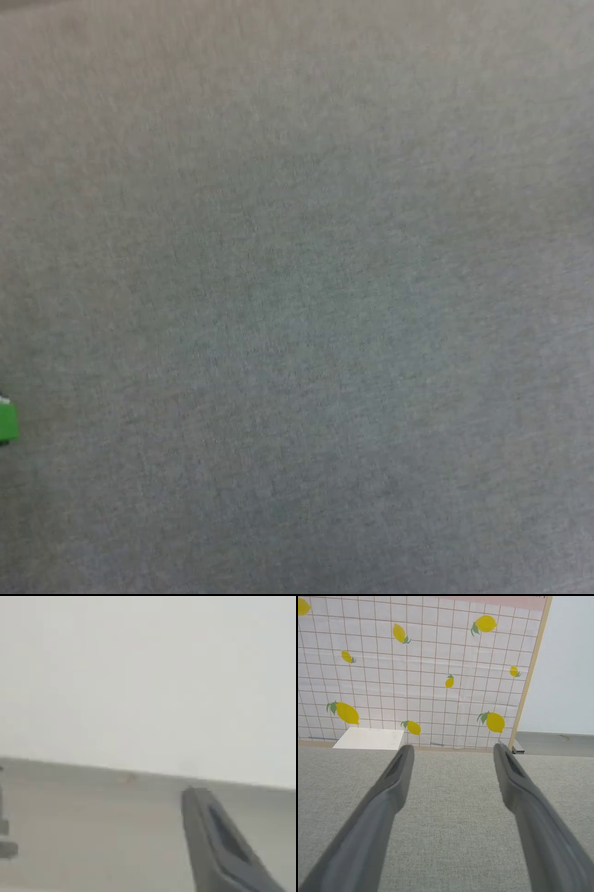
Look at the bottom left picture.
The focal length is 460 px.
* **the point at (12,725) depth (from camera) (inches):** 38.6
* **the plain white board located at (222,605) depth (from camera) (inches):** 36.5
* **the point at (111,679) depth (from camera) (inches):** 38.1
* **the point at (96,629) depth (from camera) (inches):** 35.7
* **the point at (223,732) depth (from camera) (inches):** 42.8
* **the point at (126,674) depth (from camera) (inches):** 38.1
